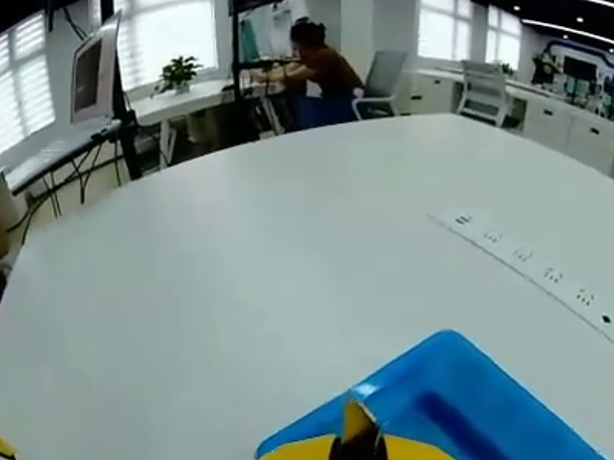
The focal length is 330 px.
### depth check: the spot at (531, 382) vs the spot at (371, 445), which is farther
the spot at (531, 382)

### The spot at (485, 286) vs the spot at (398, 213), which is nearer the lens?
the spot at (485, 286)

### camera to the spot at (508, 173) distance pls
approx. 48.1 centimetres

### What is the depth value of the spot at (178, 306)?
approx. 27.1 centimetres

